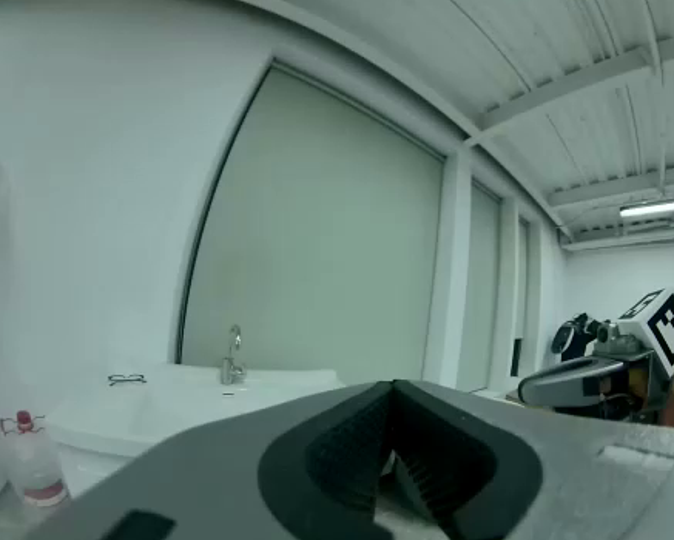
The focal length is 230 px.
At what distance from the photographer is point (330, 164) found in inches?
55.82

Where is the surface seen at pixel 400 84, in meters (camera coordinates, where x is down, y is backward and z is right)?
(-1.441, -1.454, 0.415)

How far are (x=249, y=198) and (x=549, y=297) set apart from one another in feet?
12.657

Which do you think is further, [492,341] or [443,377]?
[492,341]

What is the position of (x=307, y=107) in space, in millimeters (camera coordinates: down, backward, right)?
(-1047, -1356, -234)

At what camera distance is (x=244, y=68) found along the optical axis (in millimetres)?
1025

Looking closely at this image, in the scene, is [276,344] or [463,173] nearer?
[276,344]

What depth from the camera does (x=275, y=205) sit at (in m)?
1.268

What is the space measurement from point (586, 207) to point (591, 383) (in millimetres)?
3988

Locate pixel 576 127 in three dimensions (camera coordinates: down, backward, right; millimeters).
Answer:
(-1346, -1195, 2091)

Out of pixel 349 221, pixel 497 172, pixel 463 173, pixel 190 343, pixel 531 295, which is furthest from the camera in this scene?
pixel 531 295

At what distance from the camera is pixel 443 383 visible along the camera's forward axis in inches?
60.40

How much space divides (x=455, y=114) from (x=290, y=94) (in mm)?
1260

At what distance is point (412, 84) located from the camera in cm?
132.8

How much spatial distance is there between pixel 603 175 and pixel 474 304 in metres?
2.398

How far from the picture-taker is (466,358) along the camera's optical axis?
1898 mm

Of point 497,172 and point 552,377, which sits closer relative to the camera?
point 552,377

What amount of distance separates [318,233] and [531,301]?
9.605ft

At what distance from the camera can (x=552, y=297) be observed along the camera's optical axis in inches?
101.39

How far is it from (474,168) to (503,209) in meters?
0.742

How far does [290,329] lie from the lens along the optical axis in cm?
127.1

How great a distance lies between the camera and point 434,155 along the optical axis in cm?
182.7

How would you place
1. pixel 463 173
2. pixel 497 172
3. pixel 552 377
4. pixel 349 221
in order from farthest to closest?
pixel 497 172, pixel 463 173, pixel 349 221, pixel 552 377
